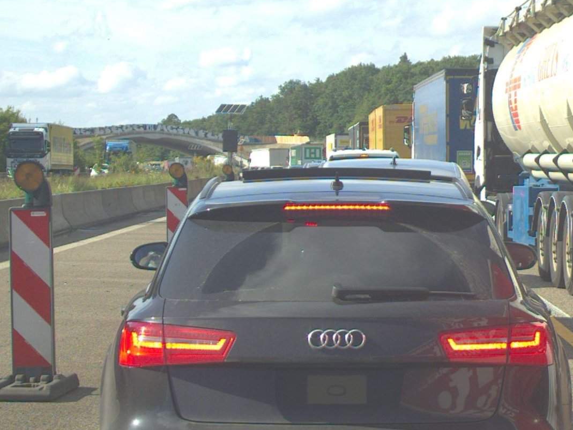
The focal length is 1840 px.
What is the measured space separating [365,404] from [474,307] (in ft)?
1.73

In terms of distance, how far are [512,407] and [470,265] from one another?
566 millimetres

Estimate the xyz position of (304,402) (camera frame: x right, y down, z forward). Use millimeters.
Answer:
(63, 662, 6542)

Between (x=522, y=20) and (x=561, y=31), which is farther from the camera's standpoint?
(x=522, y=20)

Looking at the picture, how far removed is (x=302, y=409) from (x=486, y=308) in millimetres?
753

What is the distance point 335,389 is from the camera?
6.40 m

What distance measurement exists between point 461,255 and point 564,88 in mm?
16281

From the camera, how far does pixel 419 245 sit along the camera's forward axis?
6.66m

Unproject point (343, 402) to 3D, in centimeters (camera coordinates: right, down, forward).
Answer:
(20, 66, 650)

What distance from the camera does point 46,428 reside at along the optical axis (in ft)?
35.1

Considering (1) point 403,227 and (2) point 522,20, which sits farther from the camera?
(2) point 522,20

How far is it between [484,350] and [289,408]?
793 mm

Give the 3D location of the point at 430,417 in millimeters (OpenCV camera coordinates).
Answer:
(509, 714, 6507)

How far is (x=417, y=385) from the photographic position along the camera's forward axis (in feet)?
20.9

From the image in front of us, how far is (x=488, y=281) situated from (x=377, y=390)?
556mm

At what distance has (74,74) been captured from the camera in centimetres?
1226

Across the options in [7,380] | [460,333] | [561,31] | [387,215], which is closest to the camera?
[460,333]

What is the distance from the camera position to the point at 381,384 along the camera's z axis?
21.5 ft

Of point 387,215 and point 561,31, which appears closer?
point 387,215

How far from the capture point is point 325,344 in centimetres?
649

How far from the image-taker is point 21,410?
11.4 meters

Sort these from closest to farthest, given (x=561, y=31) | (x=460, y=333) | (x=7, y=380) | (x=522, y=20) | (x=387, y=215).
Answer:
(x=460, y=333)
(x=387, y=215)
(x=7, y=380)
(x=561, y=31)
(x=522, y=20)

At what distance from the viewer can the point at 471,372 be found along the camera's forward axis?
650 cm
